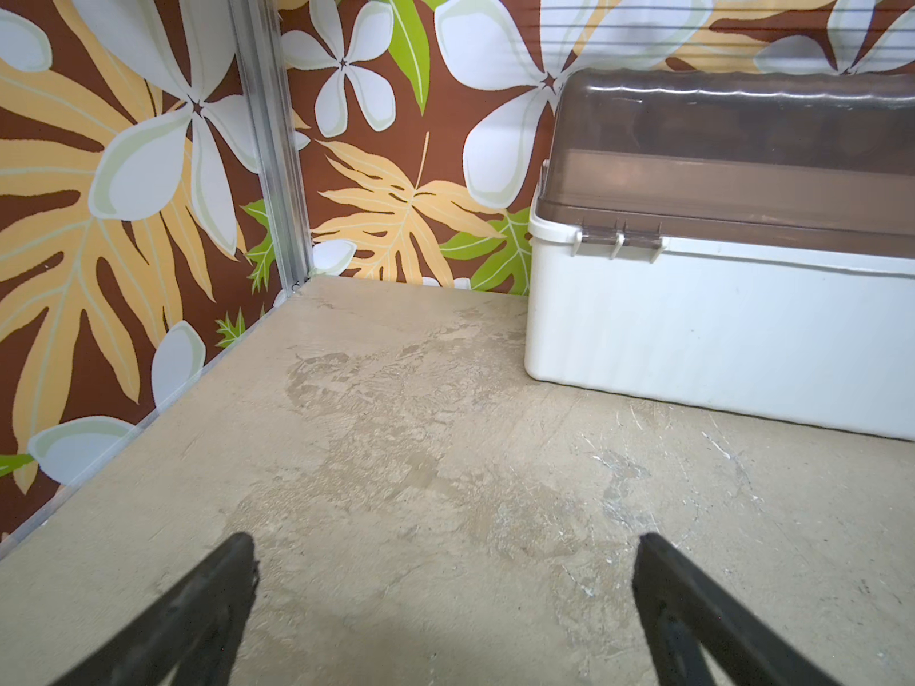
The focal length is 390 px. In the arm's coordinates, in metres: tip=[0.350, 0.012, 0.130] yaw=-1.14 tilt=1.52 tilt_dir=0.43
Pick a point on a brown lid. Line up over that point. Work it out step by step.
Brown lid: pixel (745, 195)
Spot straight below the gripper: below the image
Gap right in the image ≈ 0.187 m
Gap up in the image ≈ 0.189 m
Image right, in the arm's axes = (cos(yaw), sin(yaw)) = (cos(-1.14), sin(-1.14)) = (0.418, -0.909)
Image up, in the arm's axes = (-sin(yaw), cos(yaw)) = (0.909, 0.418)
Move = gap right × image right + gap up × image up = 0.187 × (0.418, -0.909) + 0.189 × (0.909, 0.418) = (0.250, -0.091) m
Goal = tip + move = (0.350, 0.012) + (0.250, -0.091) = (0.600, -0.079) m
Length of the move = √(0.250² + (-0.091)²) = 0.266 m
Lined up before the move (within 0.02 m)? 0.266 ≥ 0.02, so no
